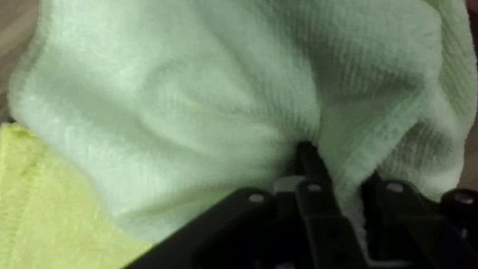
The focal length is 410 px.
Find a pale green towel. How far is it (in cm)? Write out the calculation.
Position in the image: (198, 62)
Opposite edges: (13, 75), (477, 75)
Span in the image = 477 - 13 = 464 px
Real span ≈ 18.3 cm
Depth = focal length * real span / span in the image = 410 * 18.3 / 464 = 16.2 cm
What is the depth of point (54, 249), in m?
0.187
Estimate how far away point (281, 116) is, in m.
0.156
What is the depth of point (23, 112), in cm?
16.7
